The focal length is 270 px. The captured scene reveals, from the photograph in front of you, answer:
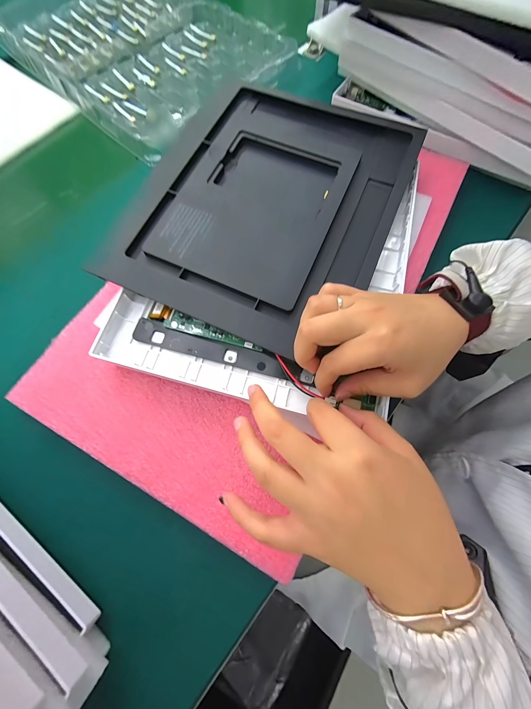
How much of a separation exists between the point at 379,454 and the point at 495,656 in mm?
107

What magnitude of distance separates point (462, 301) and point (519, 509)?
0.522 ft

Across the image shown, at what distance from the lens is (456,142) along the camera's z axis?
13.32 inches

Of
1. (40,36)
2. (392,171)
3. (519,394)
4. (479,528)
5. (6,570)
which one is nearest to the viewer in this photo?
(6,570)

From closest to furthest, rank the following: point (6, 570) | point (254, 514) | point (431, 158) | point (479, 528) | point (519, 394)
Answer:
point (254, 514) → point (6, 570) → point (479, 528) → point (519, 394) → point (431, 158)

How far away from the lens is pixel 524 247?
20.1cm

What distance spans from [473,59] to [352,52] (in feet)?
0.482

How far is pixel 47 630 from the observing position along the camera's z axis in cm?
17.7

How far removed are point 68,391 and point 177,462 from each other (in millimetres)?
123

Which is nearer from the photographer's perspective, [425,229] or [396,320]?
[396,320]

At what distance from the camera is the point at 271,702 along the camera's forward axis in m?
0.698

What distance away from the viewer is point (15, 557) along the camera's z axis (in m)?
0.203

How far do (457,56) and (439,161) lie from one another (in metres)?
0.095

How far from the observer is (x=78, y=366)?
0.847 feet

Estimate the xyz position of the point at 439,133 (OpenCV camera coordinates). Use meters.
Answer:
(0.220, -0.279, 0.342)

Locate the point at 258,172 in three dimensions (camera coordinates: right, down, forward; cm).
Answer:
(-0.8, -19.9, 29.6)

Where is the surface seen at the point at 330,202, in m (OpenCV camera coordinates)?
(0.067, -0.156, 0.279)

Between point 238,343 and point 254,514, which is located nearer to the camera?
point 254,514

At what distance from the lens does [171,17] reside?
0.476 m

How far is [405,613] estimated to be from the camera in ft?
0.473

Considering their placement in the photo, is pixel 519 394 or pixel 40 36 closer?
pixel 519 394

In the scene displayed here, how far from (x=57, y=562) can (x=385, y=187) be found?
46.1 centimetres

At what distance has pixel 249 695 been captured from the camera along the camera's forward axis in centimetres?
70.1
